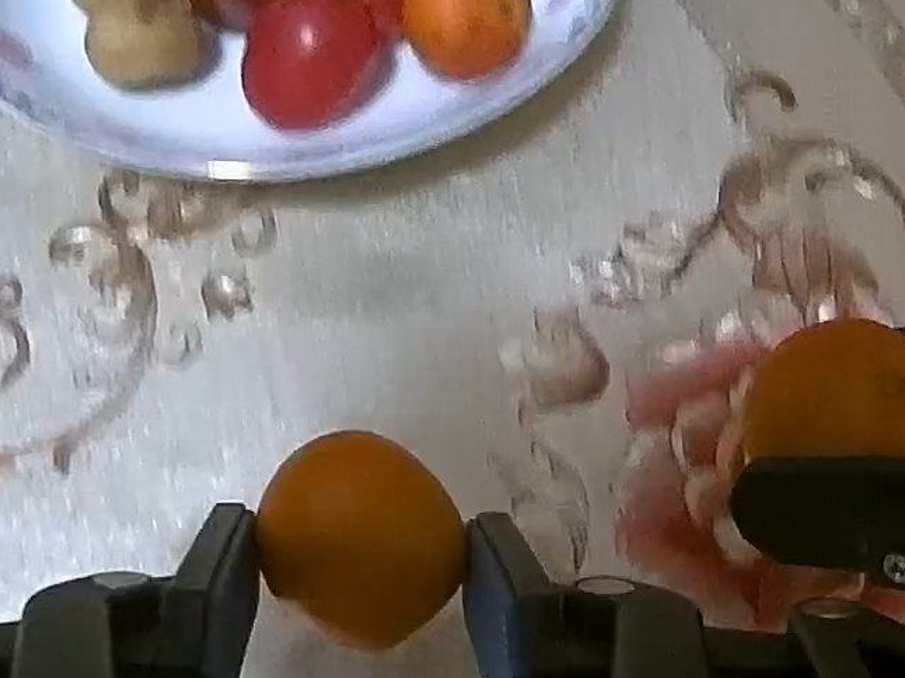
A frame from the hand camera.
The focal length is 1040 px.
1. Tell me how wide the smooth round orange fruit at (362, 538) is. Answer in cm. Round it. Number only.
3
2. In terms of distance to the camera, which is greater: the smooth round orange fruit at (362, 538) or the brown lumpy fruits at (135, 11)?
brown lumpy fruits
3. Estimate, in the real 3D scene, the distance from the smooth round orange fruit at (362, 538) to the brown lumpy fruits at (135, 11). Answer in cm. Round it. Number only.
15
